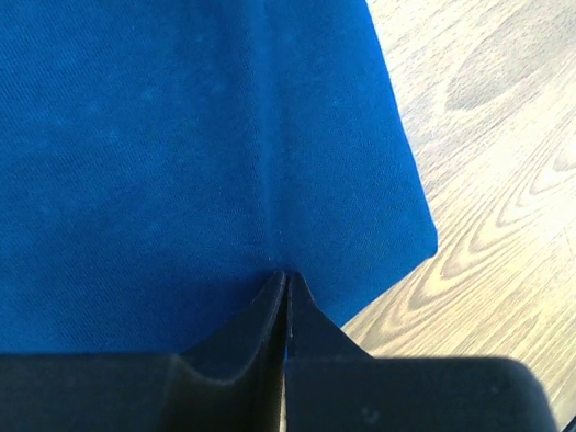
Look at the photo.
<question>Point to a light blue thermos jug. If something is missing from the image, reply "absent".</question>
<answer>absent</answer>
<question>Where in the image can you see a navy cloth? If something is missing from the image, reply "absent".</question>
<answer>(148, 124)</answer>
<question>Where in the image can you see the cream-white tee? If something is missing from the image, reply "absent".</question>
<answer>absent</answer>
